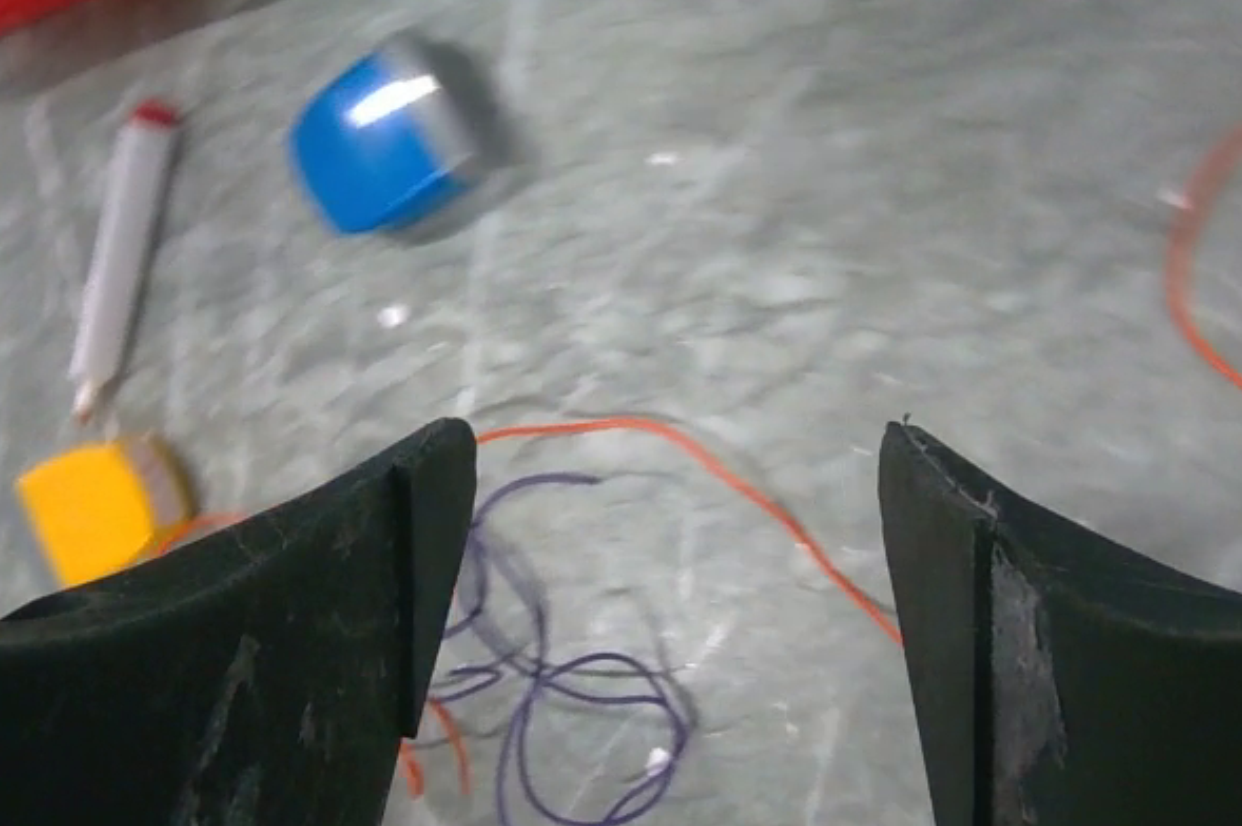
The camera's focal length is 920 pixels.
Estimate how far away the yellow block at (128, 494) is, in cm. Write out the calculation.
Real size ≈ 4.8 cm
Edge pixels: (39, 536), (178, 471)
Size in pixels = √((178 - 39)² + (536 - 471)²) = 153 px
Distance = focal length · real size / size in pixels = 920 · 4.8 / 153 = 28.9 cm
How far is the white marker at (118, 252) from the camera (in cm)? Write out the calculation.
Real size ≈ 11.0 cm
Edge pixels: (80, 417), (155, 100)
Size in pixels = √((155 - 80)² + (417 - 100)²) = 326 px
Distance = focal length · real size / size in pixels = 920 · 11.0 / 326 = 31.0 cm
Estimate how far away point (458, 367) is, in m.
0.280
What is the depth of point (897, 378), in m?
0.251
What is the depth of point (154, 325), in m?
0.304
